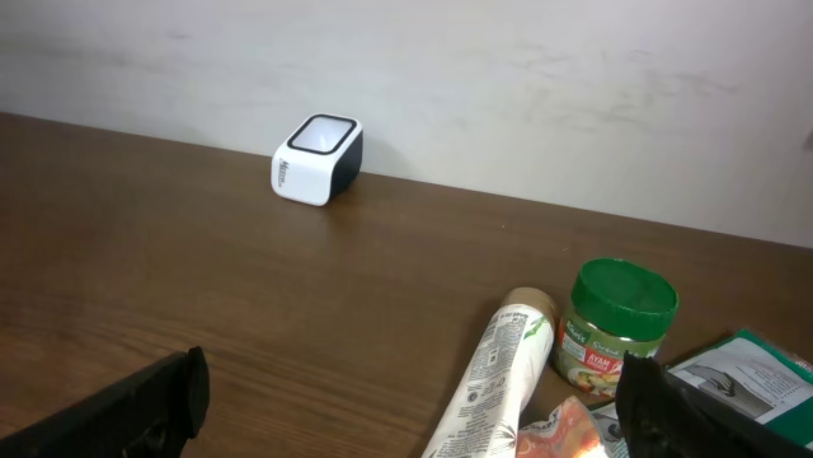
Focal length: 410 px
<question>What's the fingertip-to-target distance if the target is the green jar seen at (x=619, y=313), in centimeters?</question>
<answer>The green jar seen at (x=619, y=313) sits 22.3 cm from the gripper's fingertips.</answer>
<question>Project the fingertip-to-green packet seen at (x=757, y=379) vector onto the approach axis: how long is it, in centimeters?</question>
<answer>To be level with the green packet seen at (x=757, y=379), the gripper must still advance 15.9 cm.</answer>
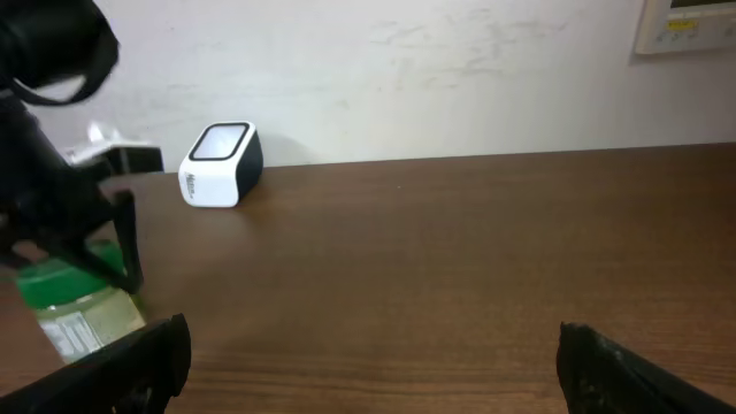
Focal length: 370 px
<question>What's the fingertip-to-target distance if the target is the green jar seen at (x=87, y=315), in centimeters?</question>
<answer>The green jar seen at (x=87, y=315) sits 27.4 cm from the gripper's fingertips.</answer>
